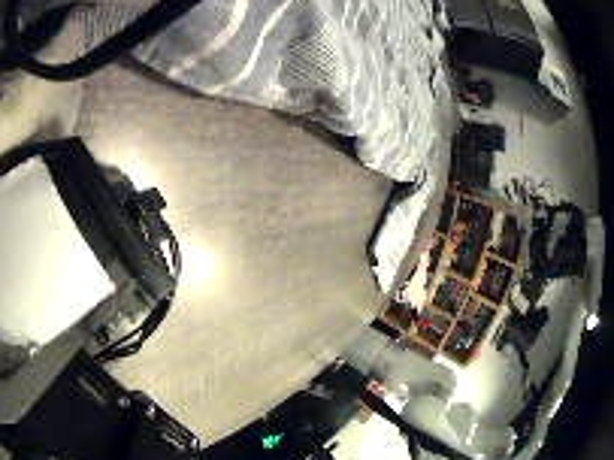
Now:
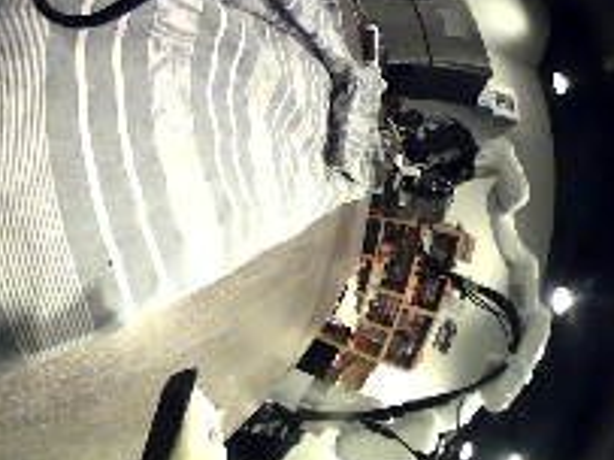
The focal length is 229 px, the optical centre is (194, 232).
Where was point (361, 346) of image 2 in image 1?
[423, 332]
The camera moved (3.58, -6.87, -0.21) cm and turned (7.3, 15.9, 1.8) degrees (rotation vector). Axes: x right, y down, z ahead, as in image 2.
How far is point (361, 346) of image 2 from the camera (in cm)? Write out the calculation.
Same point in image 1: (423, 332)
Lens distortion: too large to triangulate
Depth by eye ~ 200.6 cm
